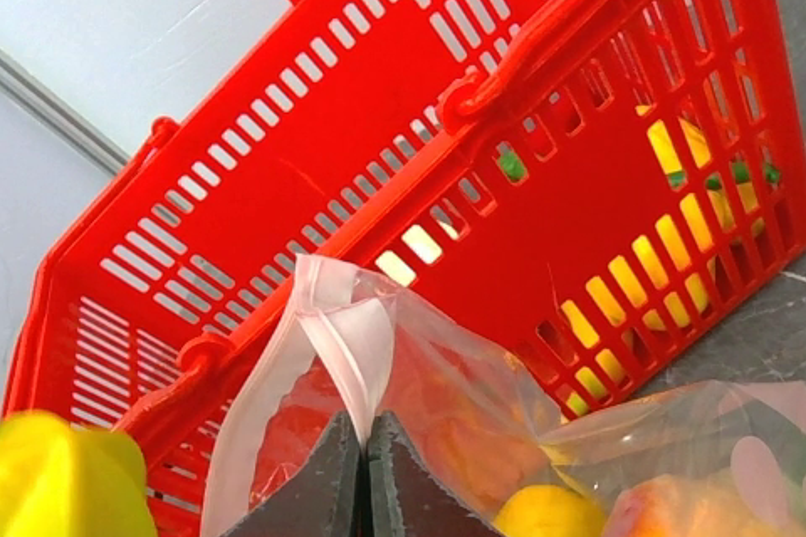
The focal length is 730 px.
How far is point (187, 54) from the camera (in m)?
0.84
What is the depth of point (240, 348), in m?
0.28
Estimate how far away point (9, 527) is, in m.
0.14
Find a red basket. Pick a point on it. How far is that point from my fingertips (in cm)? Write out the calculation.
Where the fingertips would meet: pixel (364, 425), depth ≈ 15.0 cm
Red basket: pixel (586, 255), depth ≈ 34.2 cm
Ahead = object depth − fingertip depth = 34.2 − 15.0 = 19.2 cm
Right of the fingertips ≈ 10.3 cm
Down from the fingertips ≈ -5.8 cm
Total distance = √(ahead² + right² + down²) = √(19.2² + 10.3² + (-5.8)²) = 22.5 cm
